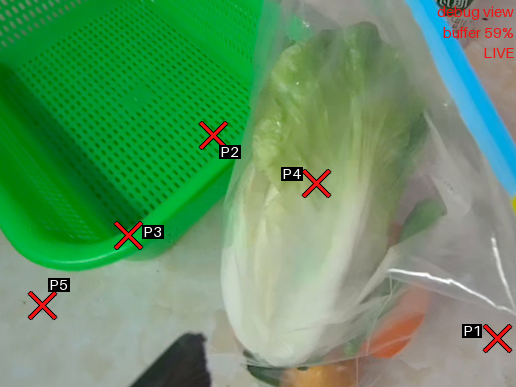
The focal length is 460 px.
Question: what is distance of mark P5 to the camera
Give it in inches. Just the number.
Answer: 18.1

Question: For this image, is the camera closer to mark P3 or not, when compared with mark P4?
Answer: Nope

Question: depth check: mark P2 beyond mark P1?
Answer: Yep

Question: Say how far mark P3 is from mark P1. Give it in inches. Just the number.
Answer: 11.2

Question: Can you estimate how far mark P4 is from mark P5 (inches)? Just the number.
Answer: 12.6

